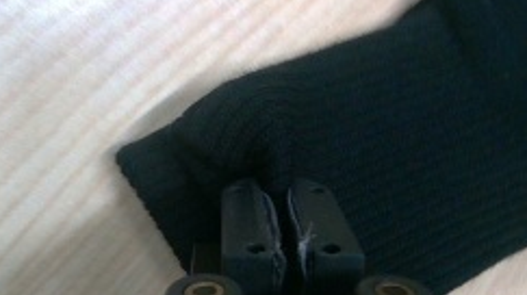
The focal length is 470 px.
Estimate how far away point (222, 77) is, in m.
0.12
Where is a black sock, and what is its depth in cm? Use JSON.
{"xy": [439, 116], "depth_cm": 13.3}
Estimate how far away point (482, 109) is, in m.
0.14
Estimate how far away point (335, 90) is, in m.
0.12
